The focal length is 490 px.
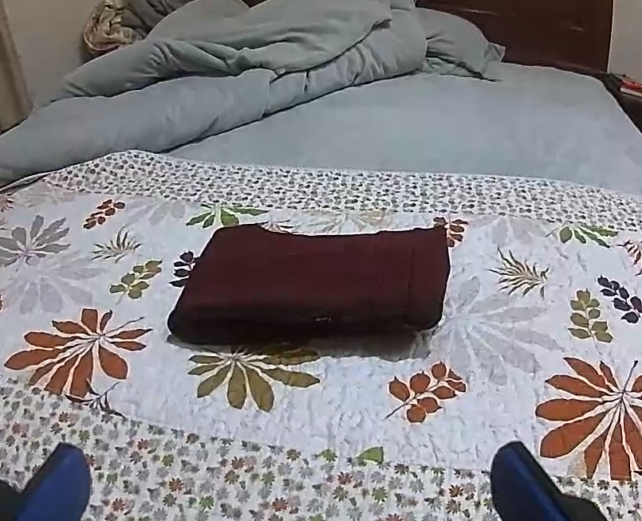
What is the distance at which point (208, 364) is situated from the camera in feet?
1.766

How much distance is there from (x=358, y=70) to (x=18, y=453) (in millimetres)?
1304

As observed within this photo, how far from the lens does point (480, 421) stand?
46.1cm

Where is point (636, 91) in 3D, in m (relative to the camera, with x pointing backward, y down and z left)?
(-1.713, -0.768, -1.362)

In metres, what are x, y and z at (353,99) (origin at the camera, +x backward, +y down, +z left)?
(-1.362, -0.466, -0.097)

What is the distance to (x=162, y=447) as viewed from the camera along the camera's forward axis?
446 mm

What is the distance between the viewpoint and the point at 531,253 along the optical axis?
27.70 inches

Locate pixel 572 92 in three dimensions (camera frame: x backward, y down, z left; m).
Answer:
(-1.526, -0.620, -0.899)

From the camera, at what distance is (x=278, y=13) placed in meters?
1.437

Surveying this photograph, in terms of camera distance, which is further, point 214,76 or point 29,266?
point 214,76

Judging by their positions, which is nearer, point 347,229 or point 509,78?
point 347,229

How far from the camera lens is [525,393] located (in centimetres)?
48.9

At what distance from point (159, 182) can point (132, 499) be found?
0.695 meters

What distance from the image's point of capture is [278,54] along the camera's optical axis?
4.205 feet

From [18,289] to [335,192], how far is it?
0.584 metres

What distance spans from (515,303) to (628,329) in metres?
0.164

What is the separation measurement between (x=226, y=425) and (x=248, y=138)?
0.845 meters

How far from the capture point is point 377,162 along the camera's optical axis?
1.028 metres

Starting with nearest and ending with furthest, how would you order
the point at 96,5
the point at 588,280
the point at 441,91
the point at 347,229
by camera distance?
the point at 588,280
the point at 347,229
the point at 441,91
the point at 96,5

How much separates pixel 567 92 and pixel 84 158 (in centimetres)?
153.1

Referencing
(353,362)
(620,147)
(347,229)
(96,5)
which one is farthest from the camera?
(96,5)

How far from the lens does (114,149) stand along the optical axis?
0.999 m

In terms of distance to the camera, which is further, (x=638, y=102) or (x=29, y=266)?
(x=638, y=102)
